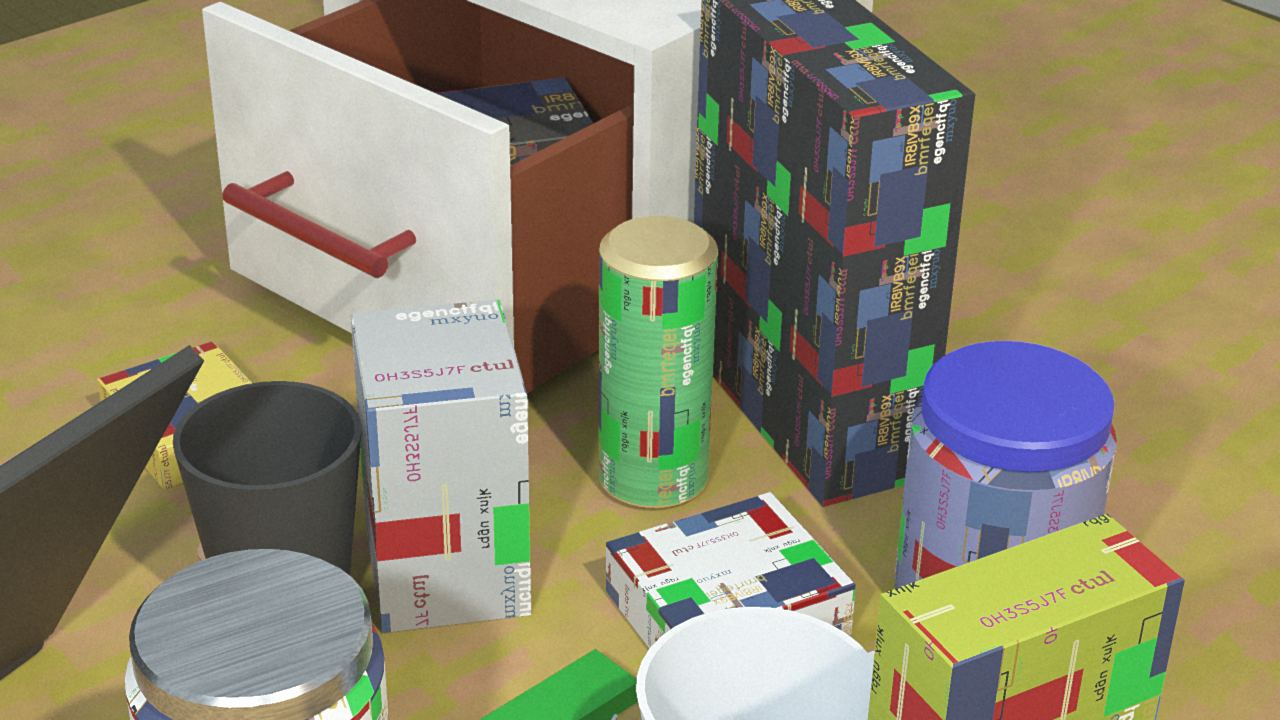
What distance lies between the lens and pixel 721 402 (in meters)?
1.06

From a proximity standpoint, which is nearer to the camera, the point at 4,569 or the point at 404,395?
the point at 4,569

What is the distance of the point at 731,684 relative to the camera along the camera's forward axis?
0.81 m

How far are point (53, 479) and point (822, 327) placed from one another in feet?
1.22

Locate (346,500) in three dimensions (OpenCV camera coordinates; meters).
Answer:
(-0.123, 0.059, 0.869)

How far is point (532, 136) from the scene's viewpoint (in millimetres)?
1105

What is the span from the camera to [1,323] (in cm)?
111.1

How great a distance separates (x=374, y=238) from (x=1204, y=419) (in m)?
0.43

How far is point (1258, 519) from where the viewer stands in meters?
0.98

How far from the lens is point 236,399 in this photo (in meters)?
0.90

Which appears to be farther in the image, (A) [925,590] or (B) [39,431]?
(B) [39,431]

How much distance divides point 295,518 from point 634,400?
17.5 cm

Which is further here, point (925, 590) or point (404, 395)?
point (404, 395)

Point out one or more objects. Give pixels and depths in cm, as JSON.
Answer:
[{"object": "box", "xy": [725, 569], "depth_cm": 90.1}, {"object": "jar", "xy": [1002, 454], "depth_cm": 84.3}]

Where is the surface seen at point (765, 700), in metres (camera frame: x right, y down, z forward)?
(0.049, 0.132, 0.808)

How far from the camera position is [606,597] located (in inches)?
36.63

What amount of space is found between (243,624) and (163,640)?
26 mm

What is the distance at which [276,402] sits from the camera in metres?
0.90
